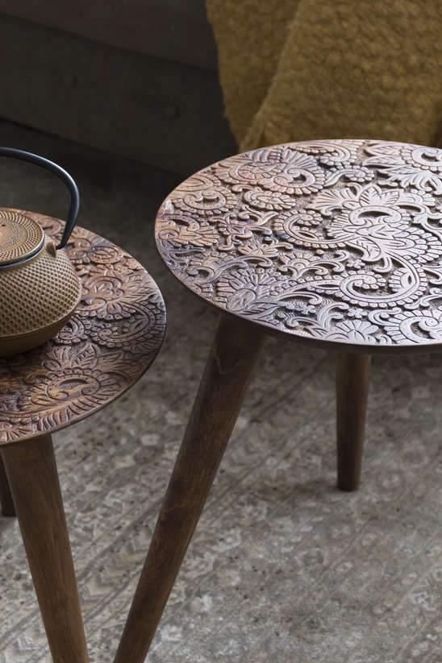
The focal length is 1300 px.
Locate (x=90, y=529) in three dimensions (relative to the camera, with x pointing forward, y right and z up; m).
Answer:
(1.30, -0.13, -0.20)

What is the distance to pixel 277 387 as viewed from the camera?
1.53m

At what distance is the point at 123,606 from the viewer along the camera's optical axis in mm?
1215

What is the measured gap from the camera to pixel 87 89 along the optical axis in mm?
1769

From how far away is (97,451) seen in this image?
1415mm

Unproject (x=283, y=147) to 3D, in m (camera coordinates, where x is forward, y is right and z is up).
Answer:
(1.16, 0.05, 0.16)

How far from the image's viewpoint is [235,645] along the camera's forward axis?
46.5 inches

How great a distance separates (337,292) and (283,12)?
67cm

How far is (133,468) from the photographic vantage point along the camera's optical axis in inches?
54.8

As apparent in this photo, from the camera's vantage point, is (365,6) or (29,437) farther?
(365,6)

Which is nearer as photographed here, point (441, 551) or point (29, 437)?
point (29, 437)

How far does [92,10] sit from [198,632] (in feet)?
2.83

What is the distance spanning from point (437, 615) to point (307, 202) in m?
0.42

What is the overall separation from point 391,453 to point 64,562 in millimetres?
560

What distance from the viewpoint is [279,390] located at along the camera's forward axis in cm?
153

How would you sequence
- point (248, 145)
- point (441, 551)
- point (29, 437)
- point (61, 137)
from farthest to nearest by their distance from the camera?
point (61, 137), point (248, 145), point (441, 551), point (29, 437)

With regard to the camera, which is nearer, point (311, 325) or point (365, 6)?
point (311, 325)

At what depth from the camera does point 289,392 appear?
5.00ft

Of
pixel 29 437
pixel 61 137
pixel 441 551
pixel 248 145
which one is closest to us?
pixel 29 437

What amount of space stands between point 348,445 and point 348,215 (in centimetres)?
36

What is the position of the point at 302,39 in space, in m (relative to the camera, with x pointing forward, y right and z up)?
(1.49, 0.09, 0.33)

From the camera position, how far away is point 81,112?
1791mm

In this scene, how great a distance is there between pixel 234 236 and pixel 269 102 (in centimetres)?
54
